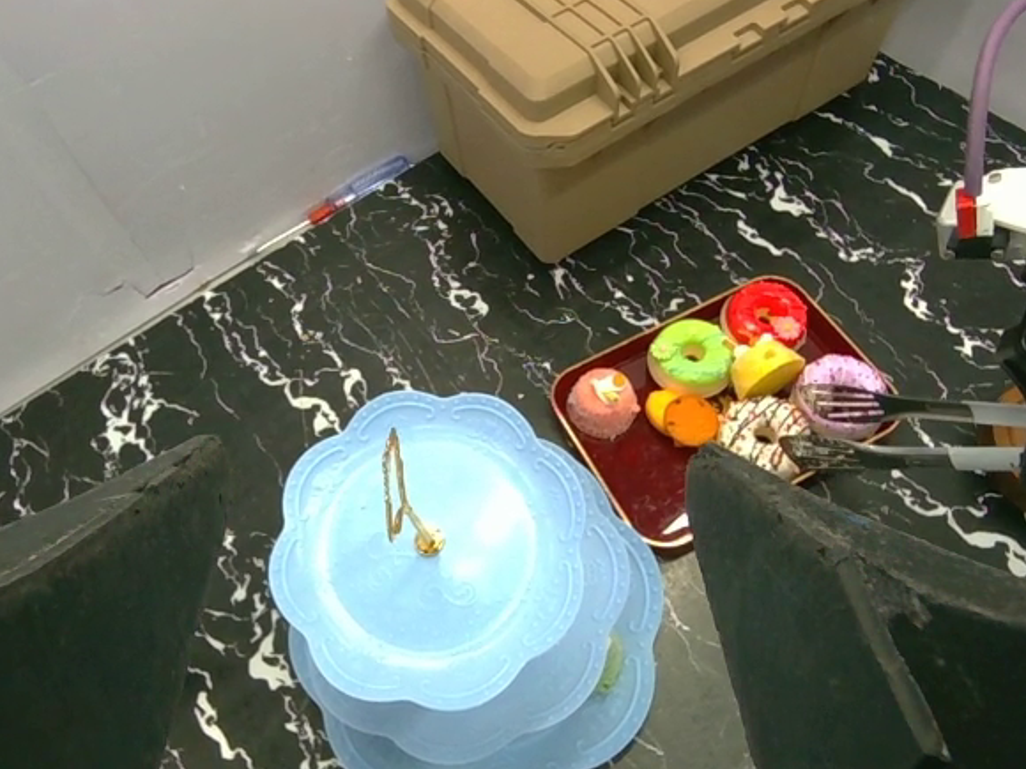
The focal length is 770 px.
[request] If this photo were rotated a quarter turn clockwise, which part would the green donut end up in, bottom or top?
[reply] bottom
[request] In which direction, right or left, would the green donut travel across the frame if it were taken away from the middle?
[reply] right
